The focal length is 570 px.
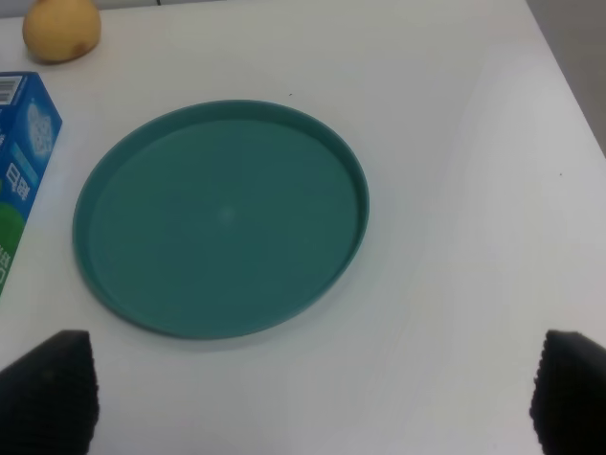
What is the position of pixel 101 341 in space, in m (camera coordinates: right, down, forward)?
(-0.139, 0.079, 0.402)

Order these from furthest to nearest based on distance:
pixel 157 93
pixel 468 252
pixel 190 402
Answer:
pixel 157 93 > pixel 468 252 > pixel 190 402

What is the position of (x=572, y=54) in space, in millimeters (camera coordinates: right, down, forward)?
(355, -227, 768)

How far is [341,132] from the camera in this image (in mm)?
512

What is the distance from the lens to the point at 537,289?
411 mm

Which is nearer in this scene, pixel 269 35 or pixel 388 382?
pixel 388 382

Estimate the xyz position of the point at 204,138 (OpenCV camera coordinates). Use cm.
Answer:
(-8.7, -7.8, 50.8)

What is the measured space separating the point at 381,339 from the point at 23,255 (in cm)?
28.0

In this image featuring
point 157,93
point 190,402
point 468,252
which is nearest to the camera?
point 190,402

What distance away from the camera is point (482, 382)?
1.222ft

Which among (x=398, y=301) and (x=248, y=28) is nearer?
(x=398, y=301)

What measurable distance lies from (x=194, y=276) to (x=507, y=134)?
0.291 metres

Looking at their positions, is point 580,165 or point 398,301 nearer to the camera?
point 398,301

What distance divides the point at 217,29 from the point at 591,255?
0.418 metres

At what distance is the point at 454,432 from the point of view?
1.163ft

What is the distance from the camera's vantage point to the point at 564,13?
2.348ft

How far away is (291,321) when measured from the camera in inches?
15.91

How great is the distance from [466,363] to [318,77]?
0.307m

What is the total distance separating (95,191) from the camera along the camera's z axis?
0.473 meters

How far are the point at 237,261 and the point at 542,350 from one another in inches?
8.63

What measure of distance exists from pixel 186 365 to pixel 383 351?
133mm

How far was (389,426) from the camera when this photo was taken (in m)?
0.358

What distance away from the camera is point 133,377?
1.262 feet
